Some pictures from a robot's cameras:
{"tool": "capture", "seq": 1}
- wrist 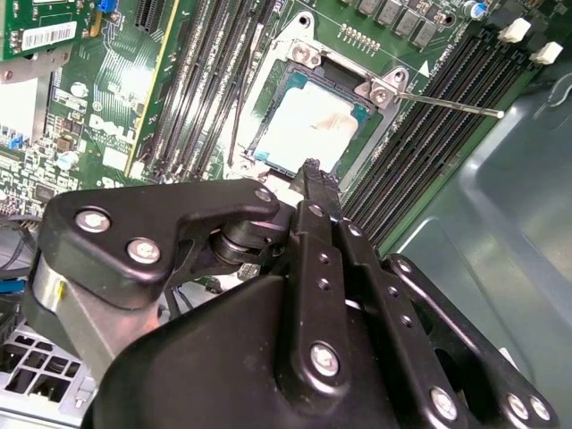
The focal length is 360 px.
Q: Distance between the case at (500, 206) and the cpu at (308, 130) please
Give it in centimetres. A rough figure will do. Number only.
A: 10
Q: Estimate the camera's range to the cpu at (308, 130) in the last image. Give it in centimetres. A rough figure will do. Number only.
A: 19
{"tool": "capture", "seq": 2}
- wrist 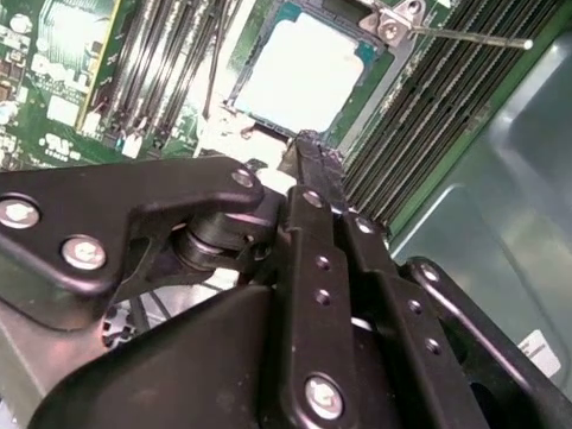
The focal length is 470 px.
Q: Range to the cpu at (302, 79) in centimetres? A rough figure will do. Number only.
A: 21
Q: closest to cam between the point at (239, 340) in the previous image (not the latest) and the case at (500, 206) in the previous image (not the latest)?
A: point at (239, 340) in the previous image (not the latest)
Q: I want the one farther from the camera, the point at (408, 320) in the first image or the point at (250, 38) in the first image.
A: point at (250, 38) in the first image
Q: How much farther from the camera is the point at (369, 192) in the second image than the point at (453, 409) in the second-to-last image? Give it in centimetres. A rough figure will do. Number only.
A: 18
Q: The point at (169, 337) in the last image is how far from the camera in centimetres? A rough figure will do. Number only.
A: 7
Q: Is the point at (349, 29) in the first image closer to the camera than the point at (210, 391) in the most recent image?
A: No
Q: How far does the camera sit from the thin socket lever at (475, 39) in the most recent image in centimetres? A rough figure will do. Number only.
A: 16
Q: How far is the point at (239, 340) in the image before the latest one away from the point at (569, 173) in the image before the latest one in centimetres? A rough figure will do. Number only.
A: 16
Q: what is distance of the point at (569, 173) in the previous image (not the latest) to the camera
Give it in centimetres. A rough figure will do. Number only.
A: 15
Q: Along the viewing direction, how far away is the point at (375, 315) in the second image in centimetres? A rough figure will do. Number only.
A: 10
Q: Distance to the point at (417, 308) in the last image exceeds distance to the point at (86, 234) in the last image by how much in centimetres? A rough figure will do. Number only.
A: 2
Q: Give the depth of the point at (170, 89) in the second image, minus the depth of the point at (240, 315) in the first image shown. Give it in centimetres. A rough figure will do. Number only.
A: 14
